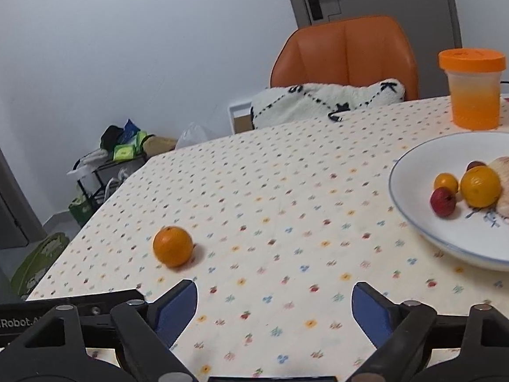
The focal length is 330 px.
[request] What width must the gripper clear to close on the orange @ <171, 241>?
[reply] Approx. 0.041 metres.
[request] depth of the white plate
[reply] Approx. 0.225 metres.
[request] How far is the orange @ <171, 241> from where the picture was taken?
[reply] Approx. 0.300 metres.
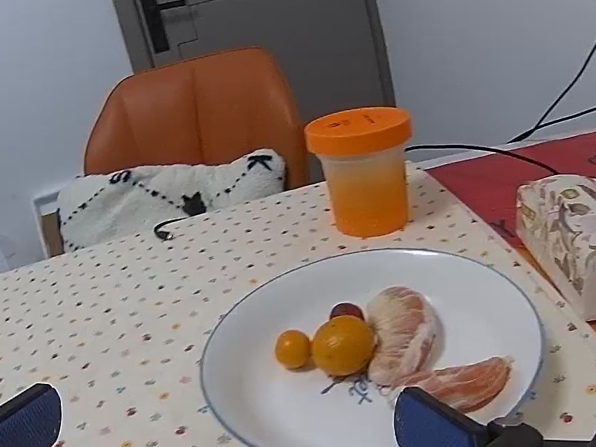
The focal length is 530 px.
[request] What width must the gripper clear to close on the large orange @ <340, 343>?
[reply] Approx. 0.038 metres.
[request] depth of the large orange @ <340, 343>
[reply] Approx. 0.305 metres.
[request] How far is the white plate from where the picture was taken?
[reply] Approx. 0.293 metres.
